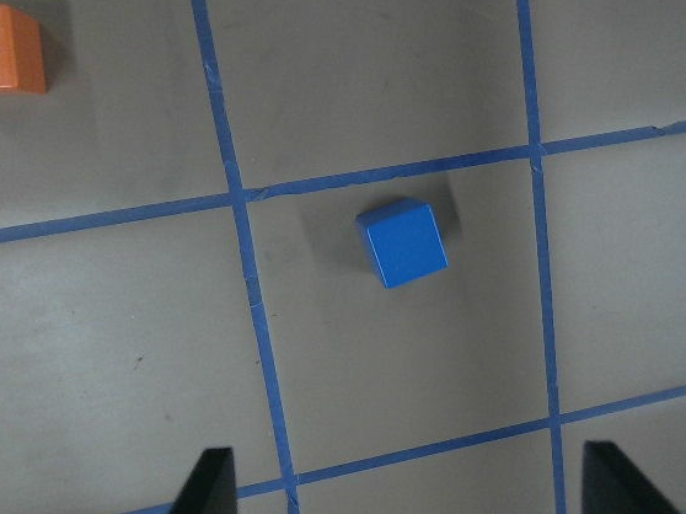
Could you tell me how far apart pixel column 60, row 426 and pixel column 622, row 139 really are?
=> 498 mm
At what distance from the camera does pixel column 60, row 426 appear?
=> 443 mm
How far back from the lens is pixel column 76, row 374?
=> 438 mm
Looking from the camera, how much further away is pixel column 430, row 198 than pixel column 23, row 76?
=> 87 mm
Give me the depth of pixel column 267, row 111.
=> 419 mm
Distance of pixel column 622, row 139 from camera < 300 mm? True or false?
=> False
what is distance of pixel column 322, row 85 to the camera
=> 421 mm
